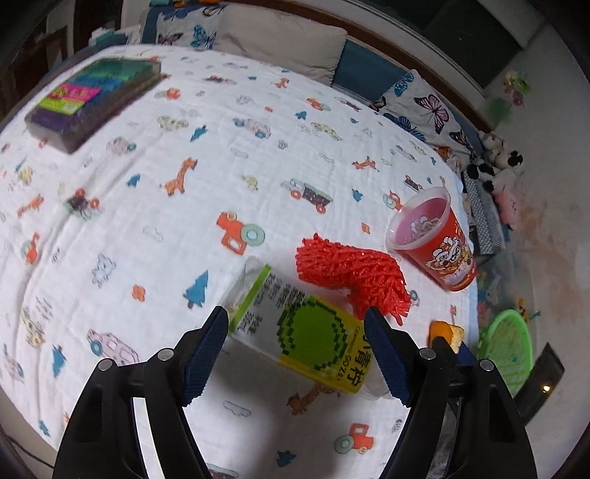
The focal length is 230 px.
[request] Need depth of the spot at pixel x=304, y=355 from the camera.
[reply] 0.129 m
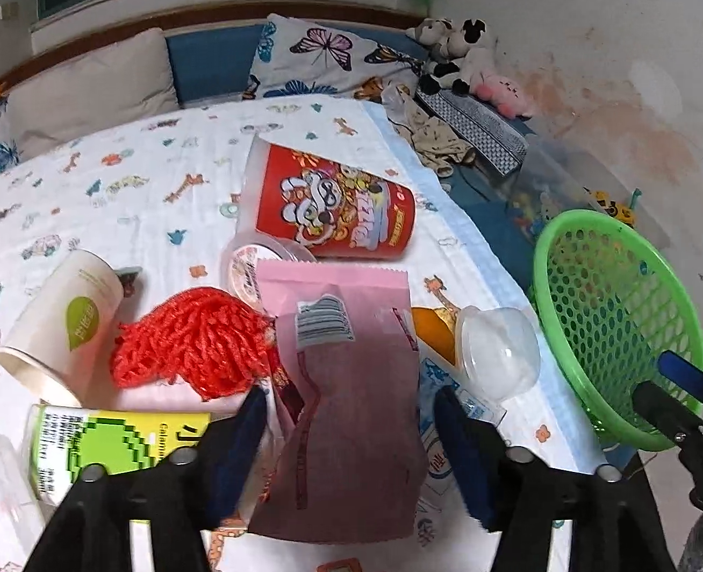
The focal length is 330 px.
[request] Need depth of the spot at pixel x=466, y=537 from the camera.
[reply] 0.136 m
